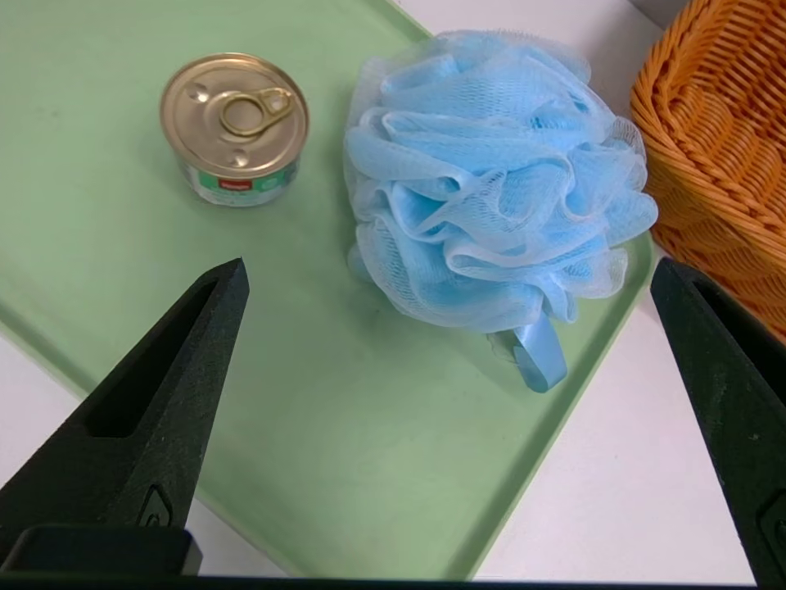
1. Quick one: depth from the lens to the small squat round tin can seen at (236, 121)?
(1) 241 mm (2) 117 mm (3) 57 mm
1
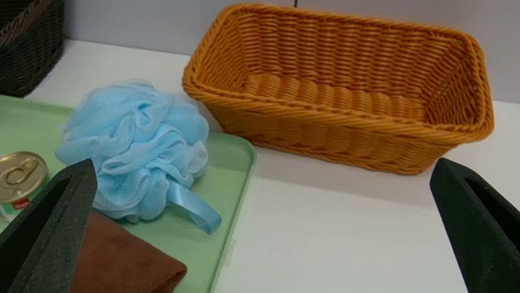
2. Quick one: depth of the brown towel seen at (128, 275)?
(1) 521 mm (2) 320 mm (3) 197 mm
2
